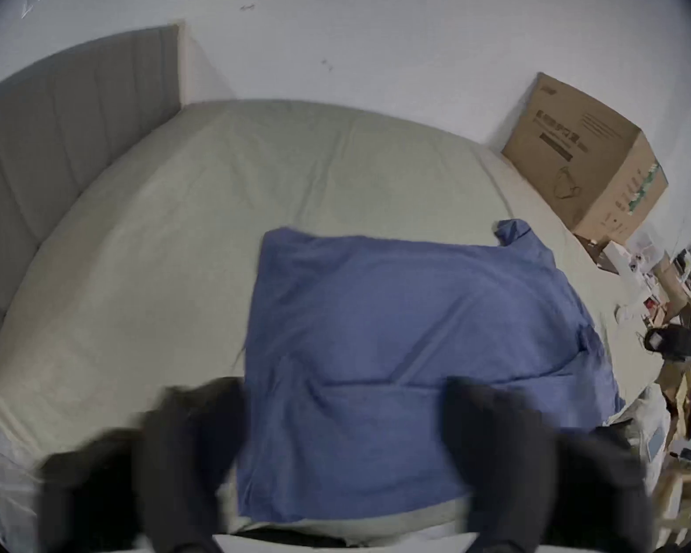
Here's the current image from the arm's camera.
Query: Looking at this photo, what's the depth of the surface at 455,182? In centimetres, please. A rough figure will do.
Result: 60 centimetres.
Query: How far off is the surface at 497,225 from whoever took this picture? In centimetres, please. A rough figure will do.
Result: 51 centimetres.
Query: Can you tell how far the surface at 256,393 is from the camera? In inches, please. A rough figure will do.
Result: 9 inches.
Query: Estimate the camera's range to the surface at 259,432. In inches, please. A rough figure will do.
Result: 8 inches.
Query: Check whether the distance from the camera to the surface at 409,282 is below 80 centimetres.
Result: Yes.
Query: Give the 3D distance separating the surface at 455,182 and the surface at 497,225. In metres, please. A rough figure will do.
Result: 0.17 metres.
